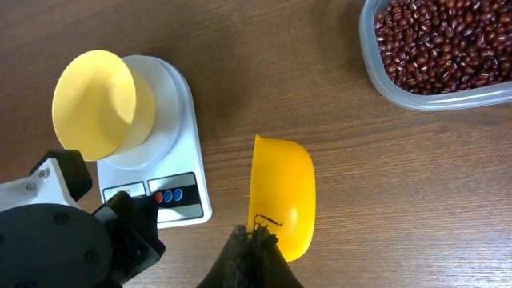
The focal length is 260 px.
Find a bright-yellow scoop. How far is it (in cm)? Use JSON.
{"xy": [284, 192], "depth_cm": 11.6}
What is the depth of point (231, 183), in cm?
31.3
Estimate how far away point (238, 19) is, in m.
0.325
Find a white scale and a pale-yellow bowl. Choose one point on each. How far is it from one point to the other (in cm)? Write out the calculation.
White scale: at (188, 136), depth ≈ 30.8 cm
Pale-yellow bowl: at (100, 102), depth ≈ 32.6 cm
Difference in the image plane ≈ 12.4 cm
Depth difference = 32.6 - 30.8 = 1.8 cm
Total distance = √(difference in the image plane² + depth difference²) = √(12.4² + 1.8²) = 12.5 cm
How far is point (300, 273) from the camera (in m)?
0.282
